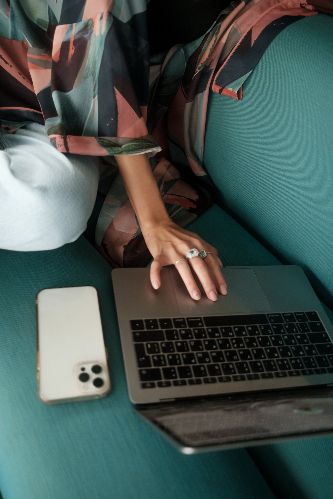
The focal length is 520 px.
Comparing the black keyboard key @ x=235, y=319 with the laptop trackpad by longest dimension, the larger is the laptop trackpad.
The span of the smartphone from edge to edge is 8.7 centimetres.
The Euclidean distance from the black keyboard key @ x=235, y=319 to the smartphone @ x=71, y=345 measures 24.5 centimetres.
The longest measurement of the smartphone is around 14.5 centimetres.
The distance between the lens and the laptop trackpad is 78.7 centimetres.
